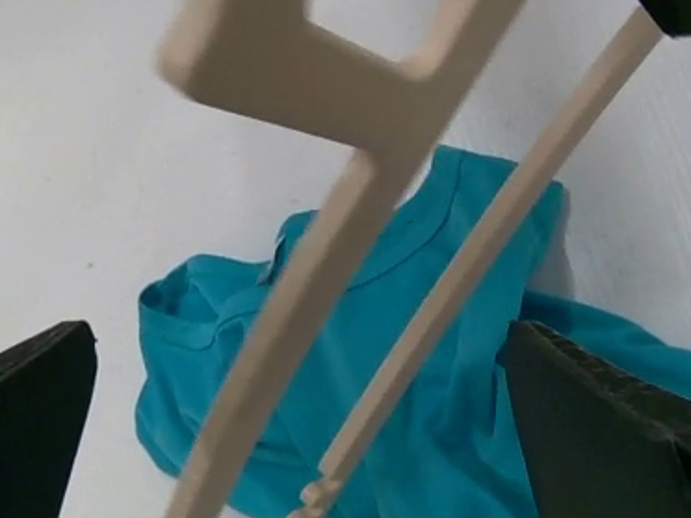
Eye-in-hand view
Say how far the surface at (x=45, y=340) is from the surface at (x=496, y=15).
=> Approximately 10.1 centimetres.
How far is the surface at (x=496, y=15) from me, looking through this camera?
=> About 13.2 centimetres from the camera.
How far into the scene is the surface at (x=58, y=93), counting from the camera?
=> Roughly 51.2 centimetres.
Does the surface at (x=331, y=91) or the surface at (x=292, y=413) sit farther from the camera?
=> The surface at (x=292, y=413) lies farther out.
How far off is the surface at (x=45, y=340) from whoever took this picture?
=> I'd say 12.9 centimetres.
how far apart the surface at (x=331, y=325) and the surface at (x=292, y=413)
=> It comes to 4.2 centimetres.
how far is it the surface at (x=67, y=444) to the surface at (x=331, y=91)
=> They're about 8.1 centimetres apart.
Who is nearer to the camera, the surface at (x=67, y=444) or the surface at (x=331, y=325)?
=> Should be the surface at (x=67, y=444).
